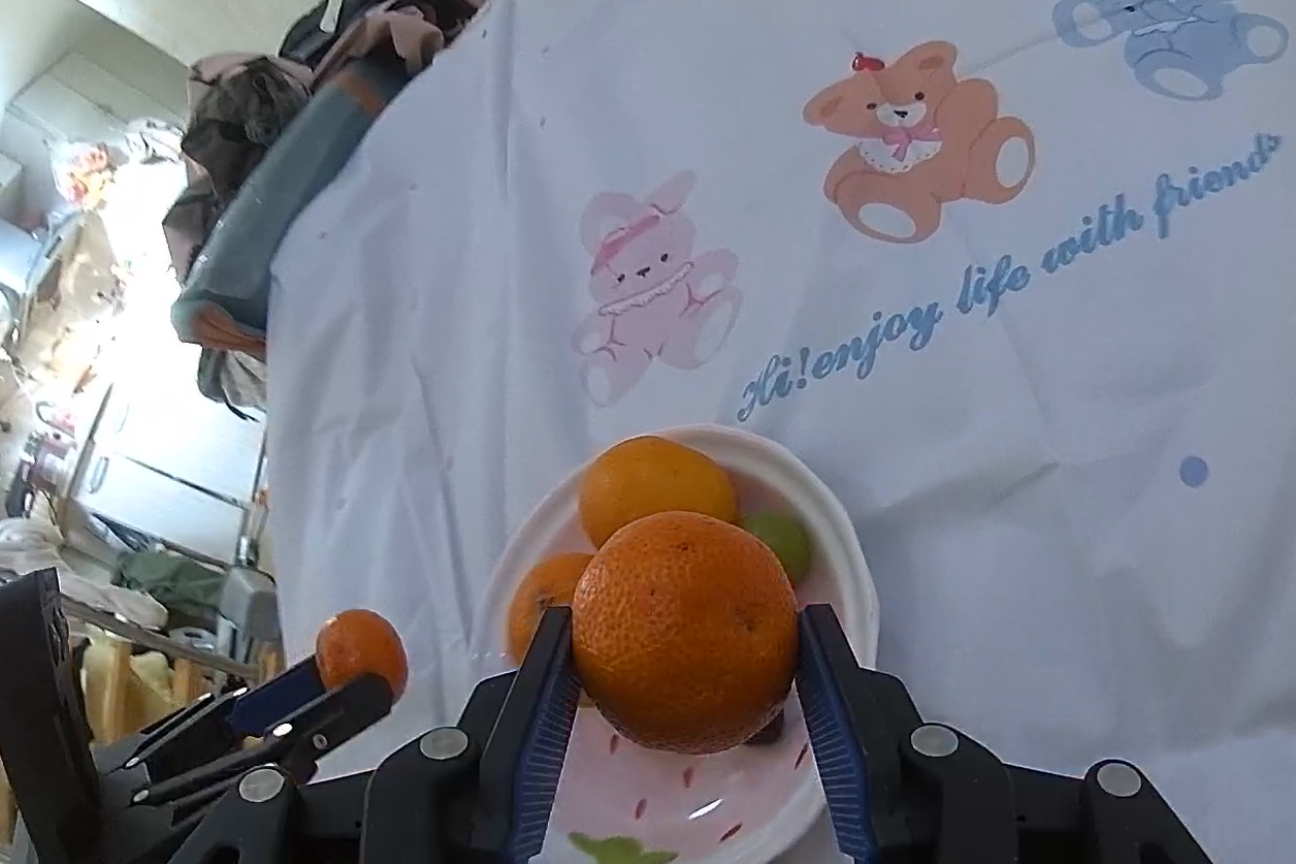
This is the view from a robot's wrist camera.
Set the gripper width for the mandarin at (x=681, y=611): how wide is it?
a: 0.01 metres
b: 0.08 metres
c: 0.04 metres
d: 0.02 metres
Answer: c: 0.04 metres
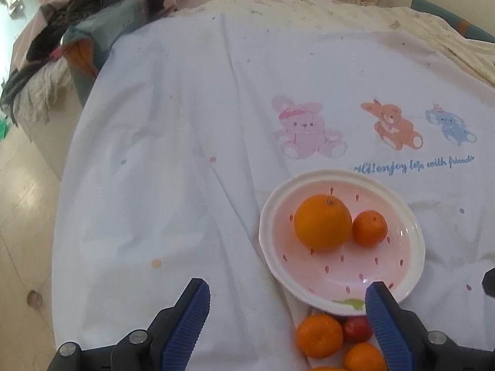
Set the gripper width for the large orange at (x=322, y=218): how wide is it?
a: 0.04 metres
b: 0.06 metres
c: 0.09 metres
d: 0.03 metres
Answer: b: 0.06 metres
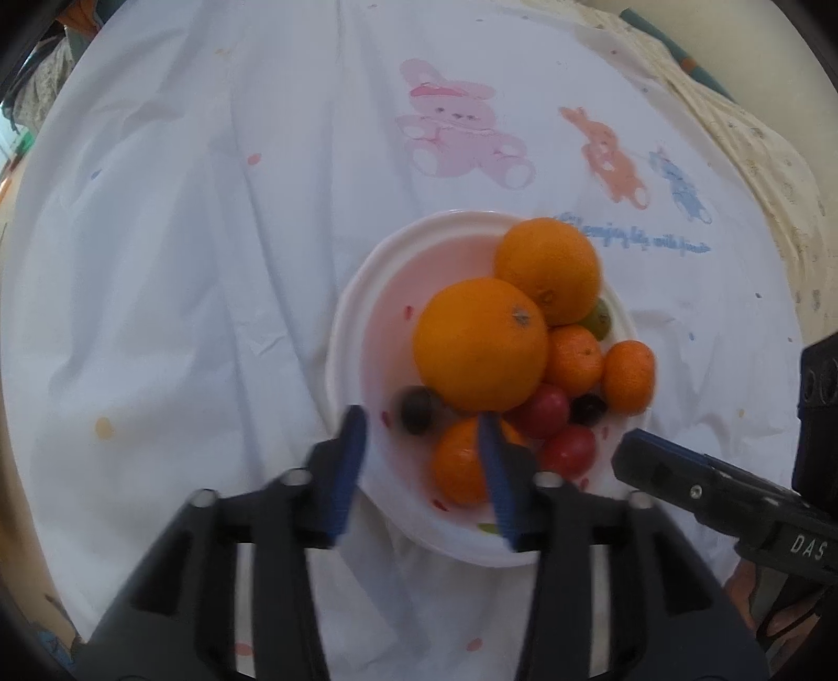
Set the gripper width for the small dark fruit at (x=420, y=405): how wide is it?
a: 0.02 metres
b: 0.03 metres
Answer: a: 0.02 metres
